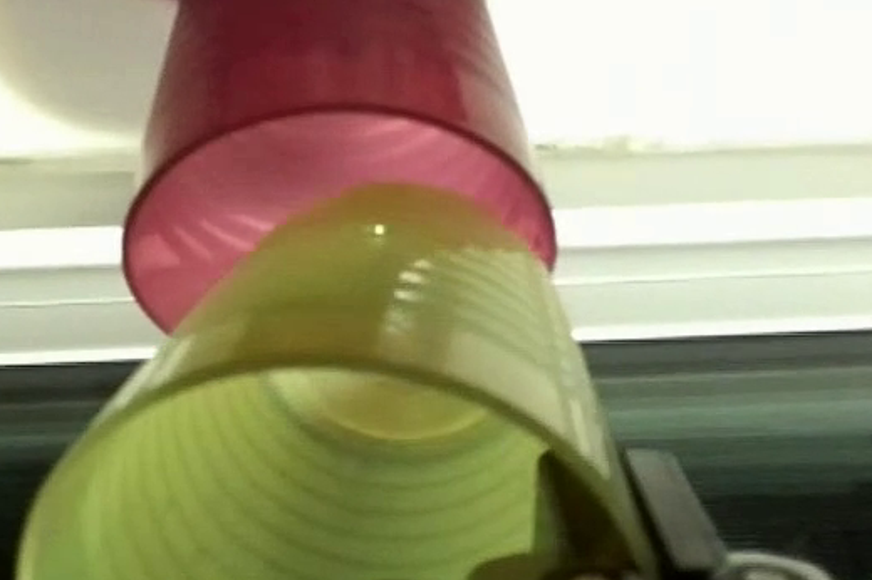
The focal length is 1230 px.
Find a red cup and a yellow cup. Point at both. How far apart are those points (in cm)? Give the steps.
Red cup: pixel (334, 82), depth ≈ 19.3 cm
Yellow cup: pixel (311, 455), depth ≈ 20.8 cm
Difference across the image ≈ 5.9 cm
Depth difference = 20.8 − 19.3 = 1.5 cm
Straight-line distance = √(difference across the image² + depth difference²) = √(5.9² + 1.5²) = 6.1 cm
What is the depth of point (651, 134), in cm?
31.1
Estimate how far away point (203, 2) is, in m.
0.23
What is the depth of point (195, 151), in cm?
19.4
